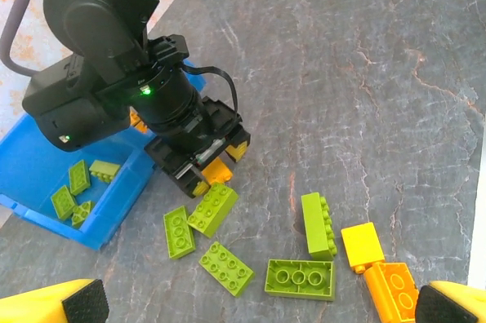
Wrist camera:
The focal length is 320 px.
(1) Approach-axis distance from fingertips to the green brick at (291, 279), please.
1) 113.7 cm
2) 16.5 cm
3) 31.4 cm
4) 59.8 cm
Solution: 2) 16.5 cm
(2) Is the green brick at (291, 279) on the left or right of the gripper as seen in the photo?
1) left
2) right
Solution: 2) right
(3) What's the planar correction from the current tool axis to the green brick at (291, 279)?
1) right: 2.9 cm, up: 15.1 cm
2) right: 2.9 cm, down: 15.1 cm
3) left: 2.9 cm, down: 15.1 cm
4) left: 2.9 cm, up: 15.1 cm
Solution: 2) right: 2.9 cm, down: 15.1 cm
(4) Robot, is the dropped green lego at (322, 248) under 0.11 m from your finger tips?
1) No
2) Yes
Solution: 1) No
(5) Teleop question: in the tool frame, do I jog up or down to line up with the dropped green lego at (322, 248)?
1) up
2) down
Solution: 2) down
